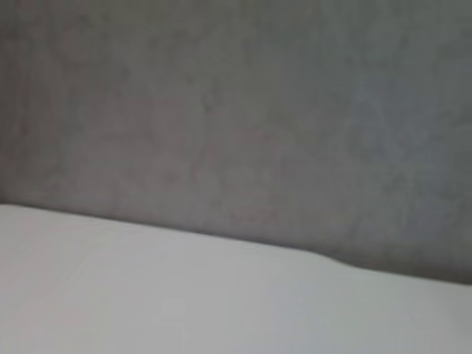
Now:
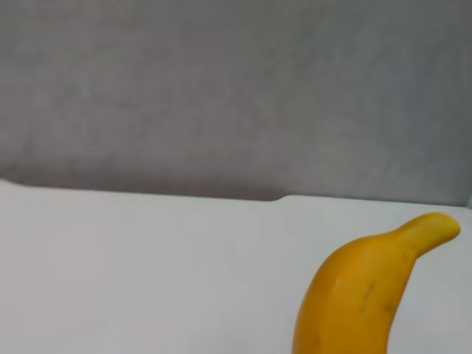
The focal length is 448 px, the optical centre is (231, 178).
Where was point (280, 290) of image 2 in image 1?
out of view
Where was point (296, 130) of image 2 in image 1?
out of view
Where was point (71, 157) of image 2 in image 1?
[390, 248]
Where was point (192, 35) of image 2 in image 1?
out of view
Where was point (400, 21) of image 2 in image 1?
out of view
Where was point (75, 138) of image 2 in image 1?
[396, 229]
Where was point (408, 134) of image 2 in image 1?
out of view
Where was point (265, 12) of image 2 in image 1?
out of view
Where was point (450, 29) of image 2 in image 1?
out of view
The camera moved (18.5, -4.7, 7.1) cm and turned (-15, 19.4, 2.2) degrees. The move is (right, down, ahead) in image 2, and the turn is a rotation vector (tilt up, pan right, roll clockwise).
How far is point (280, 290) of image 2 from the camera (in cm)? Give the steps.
In image 1: out of view, so can't triangulate
Estimated depth ≈ 44.5 cm
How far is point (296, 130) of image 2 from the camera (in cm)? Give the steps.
In image 1: out of view, so can't triangulate
Estimated depth ≈ 61.2 cm
